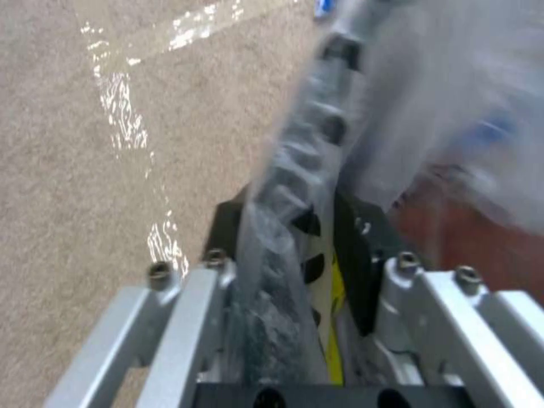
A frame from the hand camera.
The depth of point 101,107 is 35.8 centimeters.
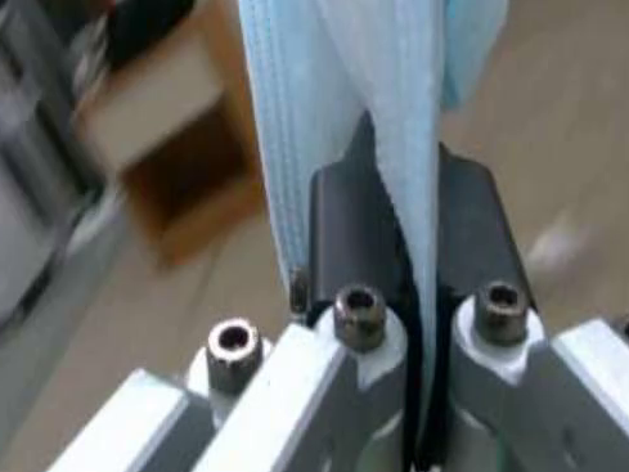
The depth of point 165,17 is 160.0 centimeters.
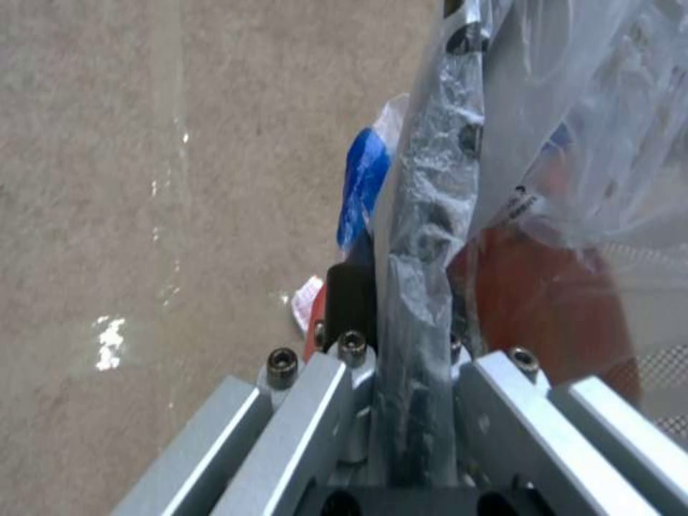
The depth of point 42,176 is 39.4 centimeters.
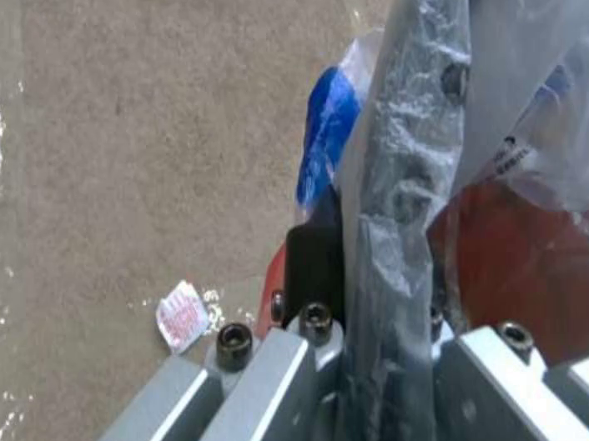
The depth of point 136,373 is 40.9 centimeters.
